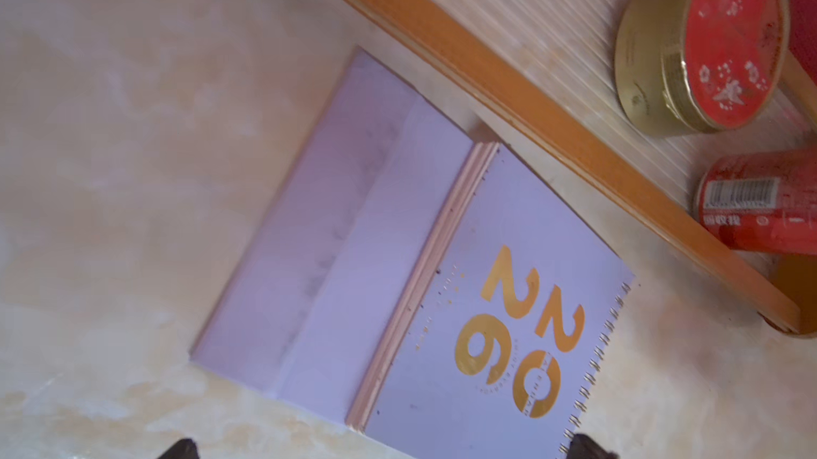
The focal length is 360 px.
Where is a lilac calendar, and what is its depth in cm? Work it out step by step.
Location: (469, 325)
Endpoints: (368, 436), (510, 150)
Size in the image = √((510 − 368)² + (436 − 150)²) = 319 px
Physical size ≈ 14.9 cm
Distance from the camera = focal length × physical size / size in the image = 360 × 14.9 / 319 = 16.8 cm
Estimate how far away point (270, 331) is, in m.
0.156
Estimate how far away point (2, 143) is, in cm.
12.7
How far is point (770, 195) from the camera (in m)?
0.225
